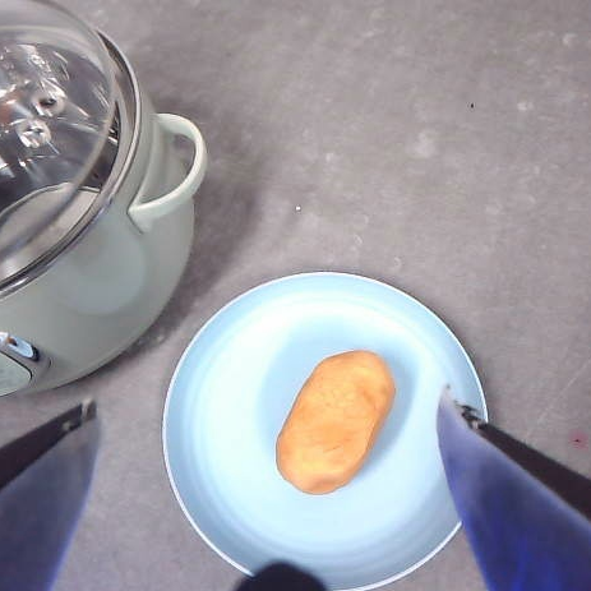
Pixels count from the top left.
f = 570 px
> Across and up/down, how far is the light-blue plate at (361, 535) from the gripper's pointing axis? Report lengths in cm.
right by 5.4, down by 17.9
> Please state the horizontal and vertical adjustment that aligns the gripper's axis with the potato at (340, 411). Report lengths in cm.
right by 3.9, down by 10.0
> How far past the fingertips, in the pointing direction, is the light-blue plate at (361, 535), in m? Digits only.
0.154
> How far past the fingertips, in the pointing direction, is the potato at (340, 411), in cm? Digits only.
16.3
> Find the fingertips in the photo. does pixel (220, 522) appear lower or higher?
lower
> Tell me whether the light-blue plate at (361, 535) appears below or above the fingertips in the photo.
below
